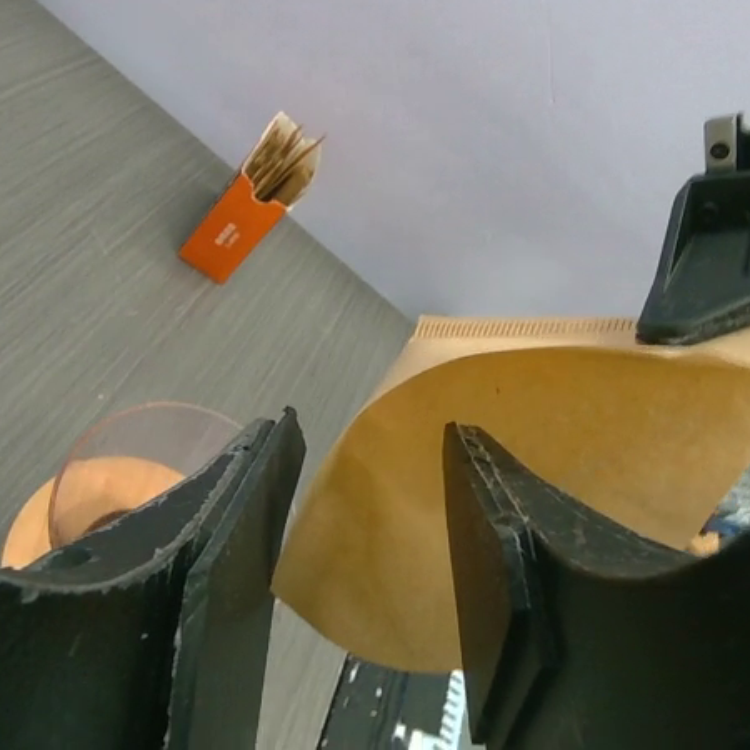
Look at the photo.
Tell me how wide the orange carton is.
0.05 m.
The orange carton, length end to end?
0.17 m.
